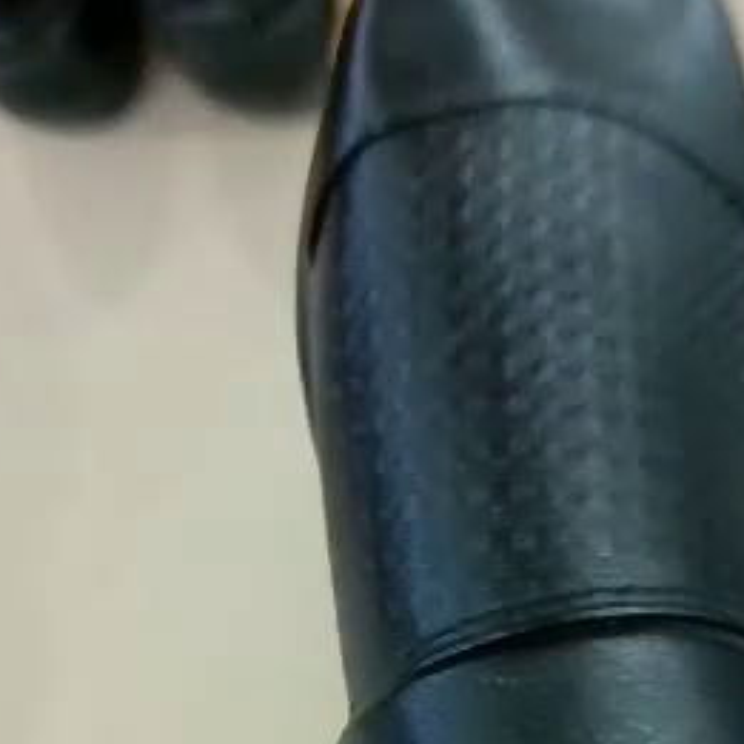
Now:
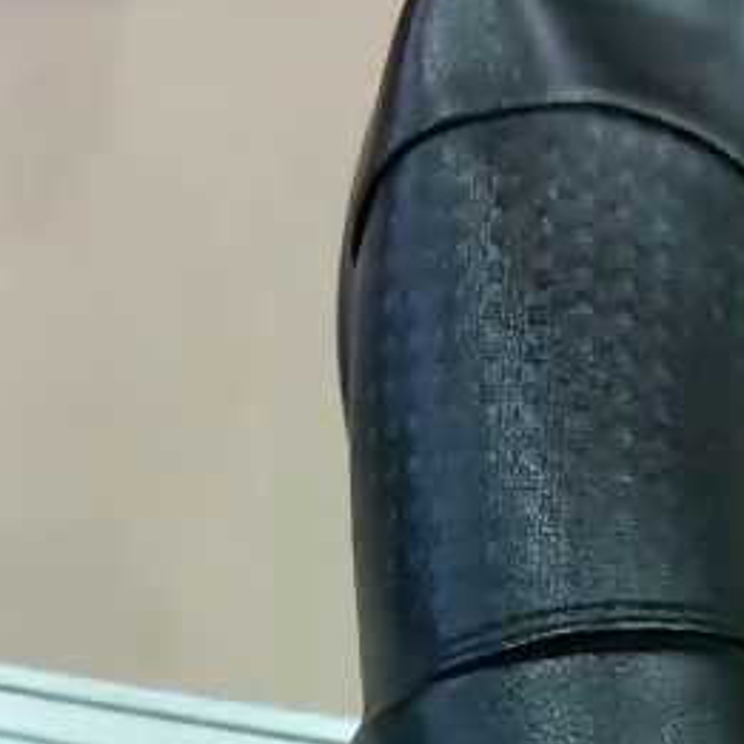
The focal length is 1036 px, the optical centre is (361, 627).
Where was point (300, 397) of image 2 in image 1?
out of view
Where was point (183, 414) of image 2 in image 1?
out of view
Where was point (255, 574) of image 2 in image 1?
out of view
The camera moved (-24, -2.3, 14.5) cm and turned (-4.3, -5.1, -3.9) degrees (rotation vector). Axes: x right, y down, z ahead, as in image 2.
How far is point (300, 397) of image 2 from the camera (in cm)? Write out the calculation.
In image 1: out of view, so can't triangulate
Estimated depth ≈ 37.1 cm
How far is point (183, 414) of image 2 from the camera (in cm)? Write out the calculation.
In image 1: out of view, so can't triangulate
Estimated depth ≈ 38.5 cm
